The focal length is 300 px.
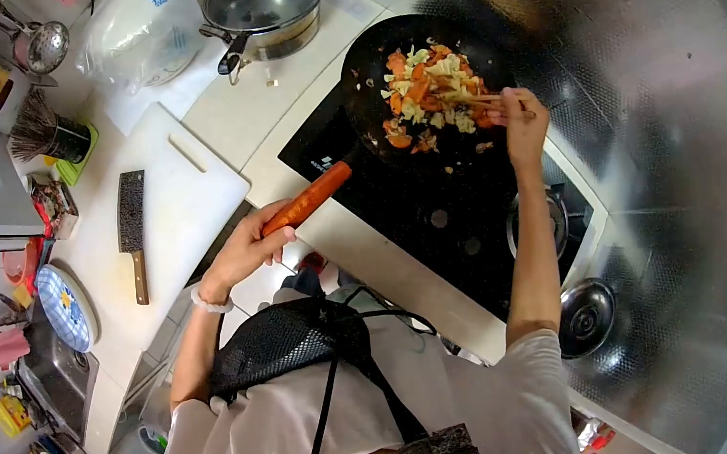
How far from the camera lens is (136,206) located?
486 mm

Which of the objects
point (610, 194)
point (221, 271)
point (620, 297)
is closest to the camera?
point (221, 271)

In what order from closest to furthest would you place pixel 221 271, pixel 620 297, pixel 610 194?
pixel 221 271
pixel 620 297
pixel 610 194

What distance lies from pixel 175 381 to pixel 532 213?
52.8 cm

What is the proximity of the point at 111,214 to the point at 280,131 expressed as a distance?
0.44m

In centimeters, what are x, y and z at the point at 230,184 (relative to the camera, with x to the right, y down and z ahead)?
(-25.7, -8.1, 52.6)

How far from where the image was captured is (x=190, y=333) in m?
0.31

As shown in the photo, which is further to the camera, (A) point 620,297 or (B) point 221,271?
(A) point 620,297

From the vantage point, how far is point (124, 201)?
482 mm

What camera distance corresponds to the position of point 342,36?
1.829 feet

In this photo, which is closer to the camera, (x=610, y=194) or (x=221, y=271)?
(x=221, y=271)

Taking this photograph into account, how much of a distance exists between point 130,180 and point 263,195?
0.32m

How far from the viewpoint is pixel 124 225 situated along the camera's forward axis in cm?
47.9

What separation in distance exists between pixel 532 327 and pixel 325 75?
1.893ft

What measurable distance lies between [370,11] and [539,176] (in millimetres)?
547

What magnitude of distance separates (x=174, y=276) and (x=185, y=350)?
25.9cm

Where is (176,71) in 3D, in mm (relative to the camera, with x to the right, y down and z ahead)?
(-393, -323, 464)

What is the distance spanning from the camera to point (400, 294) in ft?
1.83

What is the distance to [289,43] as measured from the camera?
0.50m

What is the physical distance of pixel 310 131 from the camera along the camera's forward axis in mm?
546

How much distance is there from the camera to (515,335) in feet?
1.11

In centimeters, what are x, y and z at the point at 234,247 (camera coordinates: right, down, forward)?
(-15.4, 2.6, 32.9)
